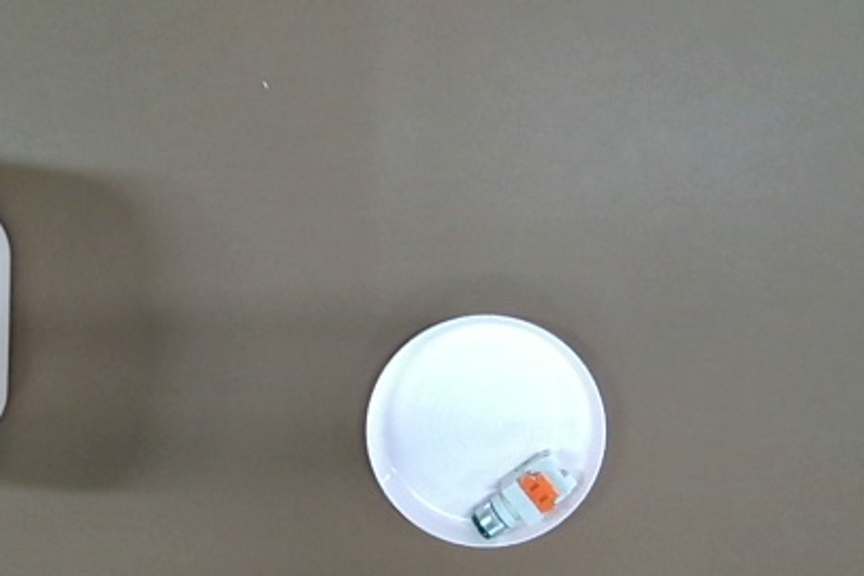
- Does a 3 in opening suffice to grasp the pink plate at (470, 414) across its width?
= No
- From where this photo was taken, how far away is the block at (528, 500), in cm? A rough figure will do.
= 64
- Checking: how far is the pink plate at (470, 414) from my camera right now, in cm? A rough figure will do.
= 64
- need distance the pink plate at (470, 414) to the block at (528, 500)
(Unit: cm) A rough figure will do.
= 8
